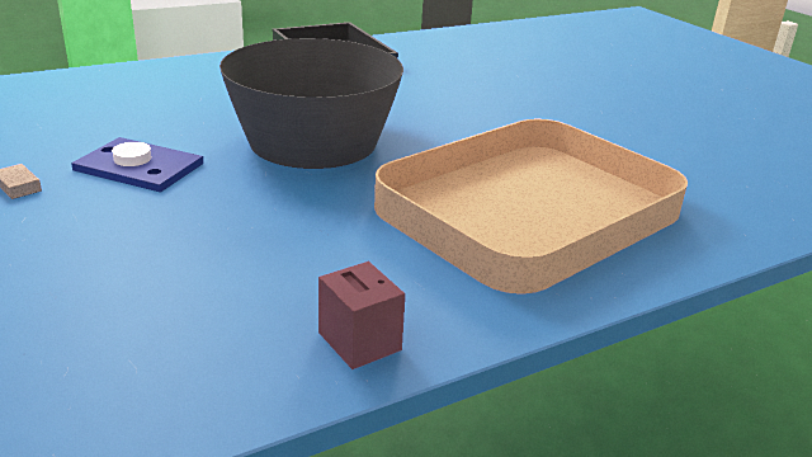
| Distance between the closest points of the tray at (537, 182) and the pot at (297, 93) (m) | 0.08 |
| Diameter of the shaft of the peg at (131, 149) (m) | 0.05 |
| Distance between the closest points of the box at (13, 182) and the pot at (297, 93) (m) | 0.25 |
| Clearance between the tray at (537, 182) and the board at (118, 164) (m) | 0.25 |
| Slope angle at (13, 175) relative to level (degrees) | 0 |
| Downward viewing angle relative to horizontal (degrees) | 30 |
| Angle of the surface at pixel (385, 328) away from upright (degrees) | 0 |
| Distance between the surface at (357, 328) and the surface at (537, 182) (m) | 0.44 |
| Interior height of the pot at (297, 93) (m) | 0.11 |
